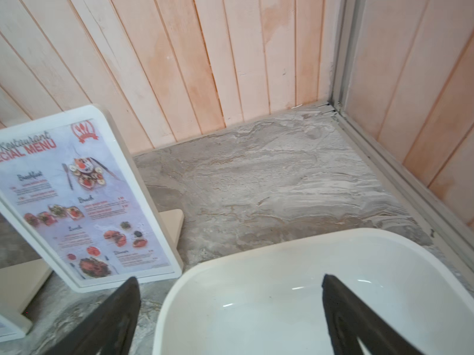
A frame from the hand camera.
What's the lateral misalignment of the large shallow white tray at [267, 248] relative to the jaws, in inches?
right by 1.1 inches
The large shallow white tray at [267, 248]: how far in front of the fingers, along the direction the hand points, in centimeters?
8.7 centimeters
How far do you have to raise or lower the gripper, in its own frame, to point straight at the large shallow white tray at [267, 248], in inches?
down by 2.5 inches
